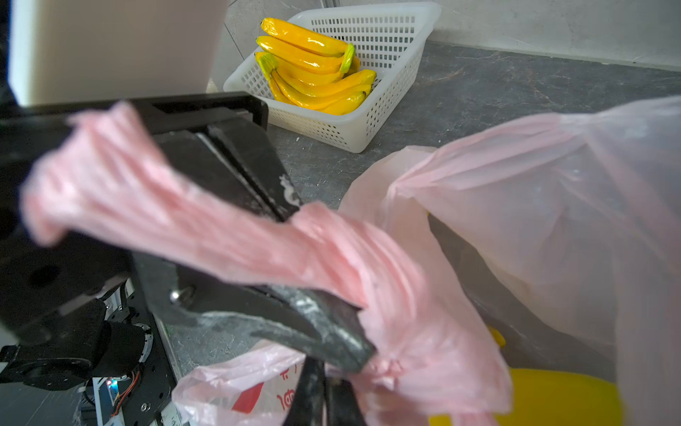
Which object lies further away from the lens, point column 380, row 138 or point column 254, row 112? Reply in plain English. Comparing how far point column 380, row 138 and point column 254, row 112 are from the camera, the farther is point column 380, row 138.
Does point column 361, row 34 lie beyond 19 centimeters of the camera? yes
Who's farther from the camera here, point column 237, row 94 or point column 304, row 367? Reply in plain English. Ranking point column 237, row 94 and point column 304, row 367 by depth, the farther comes out as point column 237, row 94.
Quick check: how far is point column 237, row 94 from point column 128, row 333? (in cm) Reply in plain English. From point column 237, row 94 to point column 128, row 333 it is 39.0 centimeters.
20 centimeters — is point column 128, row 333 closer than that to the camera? no
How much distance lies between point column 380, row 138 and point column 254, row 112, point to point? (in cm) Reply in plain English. From point column 380, row 138 to point column 254, row 112 it is 33.8 centimeters.
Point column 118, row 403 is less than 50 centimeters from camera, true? yes
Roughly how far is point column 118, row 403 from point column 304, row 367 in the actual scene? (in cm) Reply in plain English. The distance separating point column 118, row 403 and point column 304, row 367 is roughly 41.7 centimeters.
